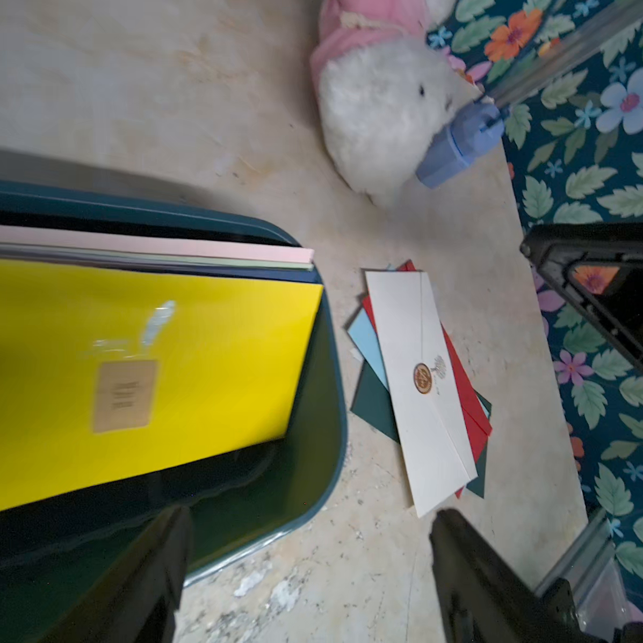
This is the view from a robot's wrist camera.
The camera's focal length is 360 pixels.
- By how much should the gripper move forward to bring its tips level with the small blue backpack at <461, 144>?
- It's 40 cm.
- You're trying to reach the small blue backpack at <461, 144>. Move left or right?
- For the small blue backpack at <461, 144>, it's right.
